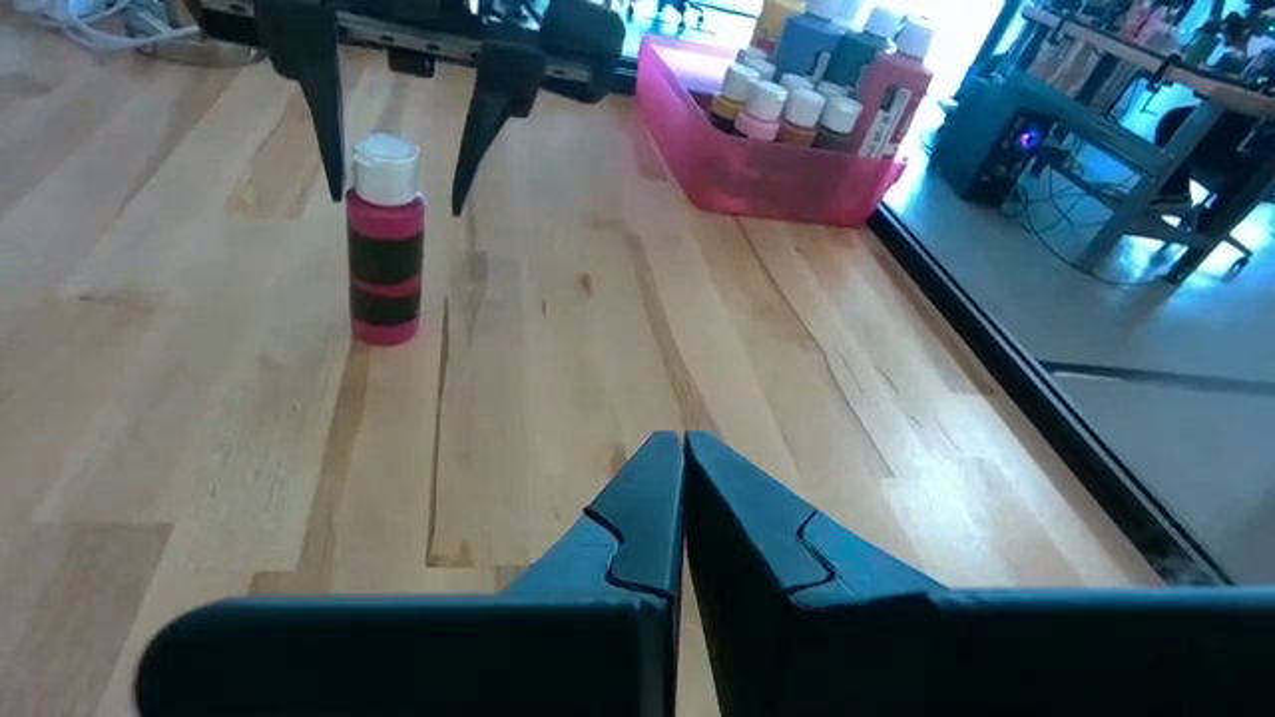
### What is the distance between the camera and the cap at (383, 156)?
around 26.8 cm

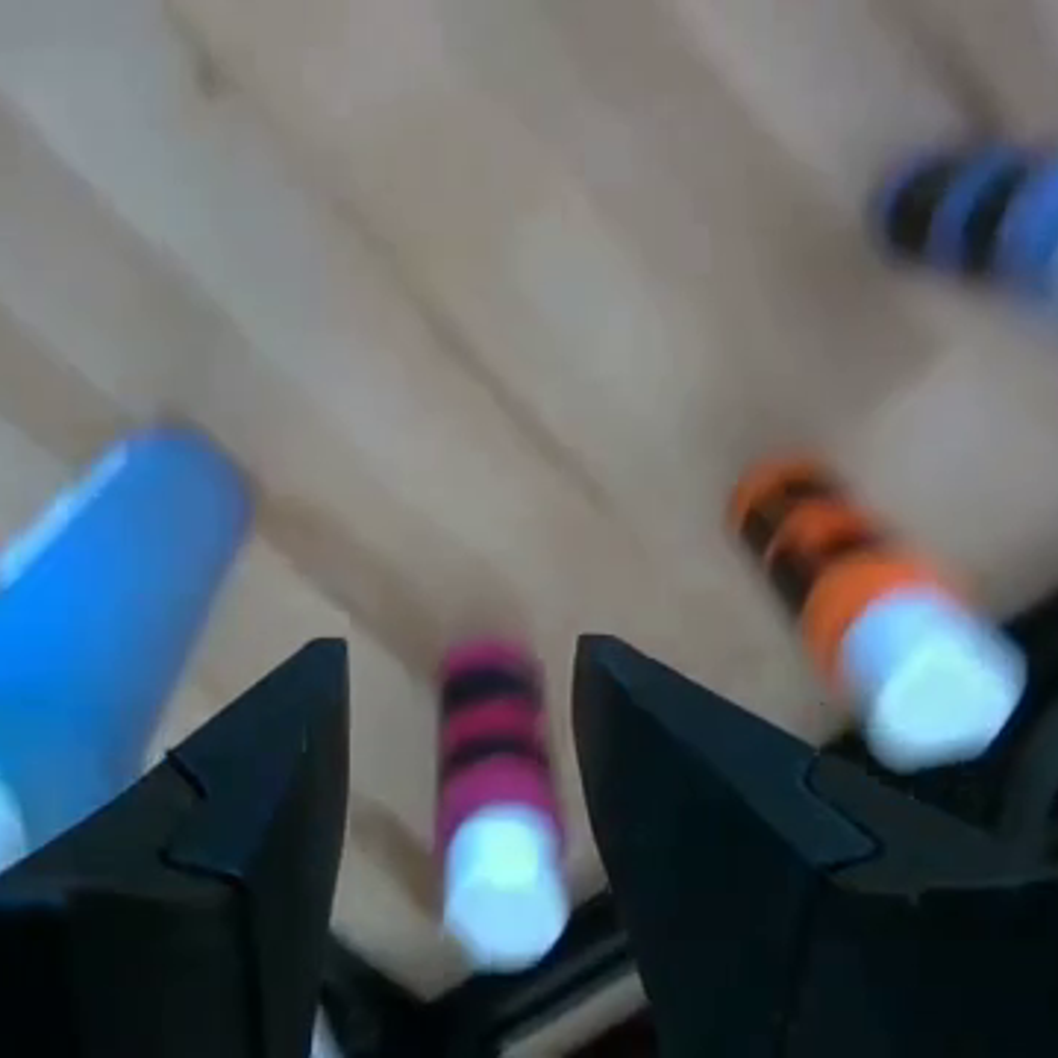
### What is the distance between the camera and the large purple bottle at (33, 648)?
around 17.2 cm

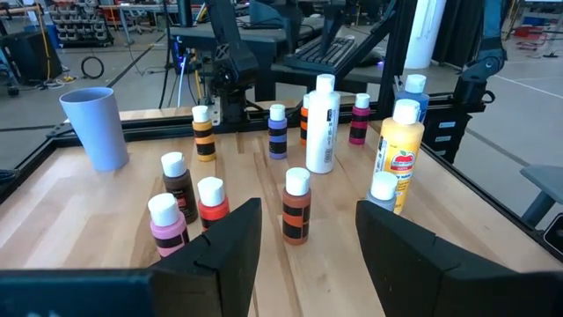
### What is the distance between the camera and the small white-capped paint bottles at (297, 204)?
around 32.3 cm

